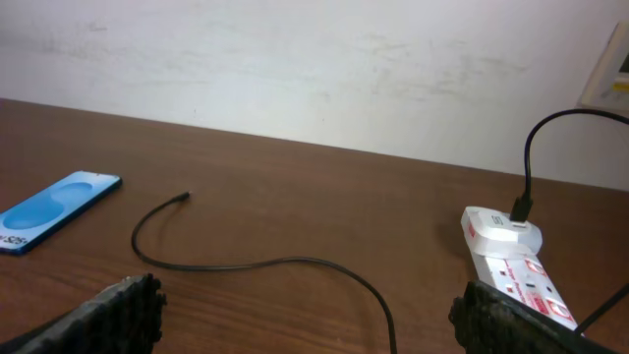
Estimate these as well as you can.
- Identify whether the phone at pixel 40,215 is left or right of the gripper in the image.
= left
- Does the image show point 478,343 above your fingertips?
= no
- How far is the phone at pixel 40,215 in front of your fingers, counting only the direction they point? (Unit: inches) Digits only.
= 9.5
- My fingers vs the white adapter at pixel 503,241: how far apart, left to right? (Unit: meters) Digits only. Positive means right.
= 0.198
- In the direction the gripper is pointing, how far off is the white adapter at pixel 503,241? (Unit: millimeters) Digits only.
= 201
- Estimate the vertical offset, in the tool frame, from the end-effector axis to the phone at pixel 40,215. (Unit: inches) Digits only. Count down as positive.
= 4.9
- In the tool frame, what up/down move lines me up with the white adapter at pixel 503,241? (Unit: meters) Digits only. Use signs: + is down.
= 0.128
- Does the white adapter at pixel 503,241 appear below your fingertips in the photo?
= no
